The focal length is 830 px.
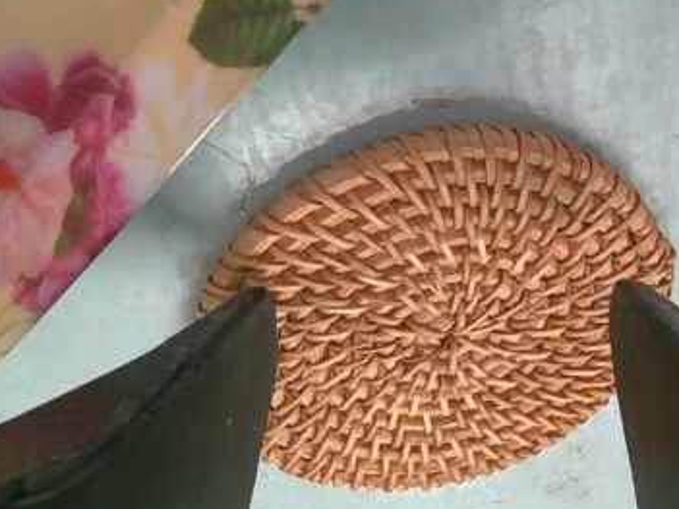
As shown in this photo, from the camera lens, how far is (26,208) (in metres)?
0.136

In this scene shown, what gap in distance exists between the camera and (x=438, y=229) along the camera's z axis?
15.3 cm

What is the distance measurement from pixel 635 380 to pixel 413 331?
5.1 cm

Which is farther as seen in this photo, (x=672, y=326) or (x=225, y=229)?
(x=225, y=229)

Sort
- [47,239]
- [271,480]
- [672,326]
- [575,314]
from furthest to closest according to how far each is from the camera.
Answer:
[271,480] > [575,314] > [47,239] > [672,326]

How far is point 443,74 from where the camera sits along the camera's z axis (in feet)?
0.453

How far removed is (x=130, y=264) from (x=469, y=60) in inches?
2.71

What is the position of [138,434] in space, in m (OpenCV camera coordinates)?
(-0.022, 0.020, 0.097)

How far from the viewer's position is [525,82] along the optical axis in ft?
0.466

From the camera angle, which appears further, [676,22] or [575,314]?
[575,314]

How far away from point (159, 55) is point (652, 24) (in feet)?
0.272

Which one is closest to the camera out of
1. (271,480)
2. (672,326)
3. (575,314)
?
(672,326)

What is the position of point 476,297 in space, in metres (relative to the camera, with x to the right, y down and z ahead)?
(0.028, 0.008, 0.166)

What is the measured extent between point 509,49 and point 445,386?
0.259 ft

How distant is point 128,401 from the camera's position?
9.6 cm

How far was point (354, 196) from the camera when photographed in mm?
145

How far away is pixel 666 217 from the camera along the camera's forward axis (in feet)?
0.558

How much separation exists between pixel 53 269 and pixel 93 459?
5.3 centimetres

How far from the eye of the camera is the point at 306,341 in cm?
16.6

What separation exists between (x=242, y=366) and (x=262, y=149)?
3.6cm

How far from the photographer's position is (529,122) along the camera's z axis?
148 millimetres

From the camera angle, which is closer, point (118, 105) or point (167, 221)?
point (118, 105)

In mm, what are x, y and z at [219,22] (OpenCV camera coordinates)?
(-16, -32, 115)
